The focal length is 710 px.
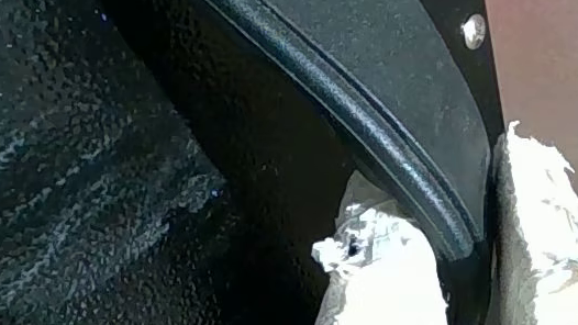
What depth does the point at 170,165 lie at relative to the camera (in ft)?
0.420

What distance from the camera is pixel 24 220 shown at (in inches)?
4.51

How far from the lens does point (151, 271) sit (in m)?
0.129

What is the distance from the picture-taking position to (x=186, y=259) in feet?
0.438

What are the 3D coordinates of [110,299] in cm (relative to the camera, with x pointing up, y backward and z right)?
(-2.3, -12.4, -2.9)

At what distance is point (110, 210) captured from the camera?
0.401 feet

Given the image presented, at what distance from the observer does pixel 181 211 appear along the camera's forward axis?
131 millimetres

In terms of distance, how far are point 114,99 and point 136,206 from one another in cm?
1.8

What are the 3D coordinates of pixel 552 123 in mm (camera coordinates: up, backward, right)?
(23, -392, 152)

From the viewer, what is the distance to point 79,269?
12.0 centimetres

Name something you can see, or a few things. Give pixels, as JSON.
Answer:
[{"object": "plain ribbed handle", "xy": [312, 12]}]

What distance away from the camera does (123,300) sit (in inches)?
4.93
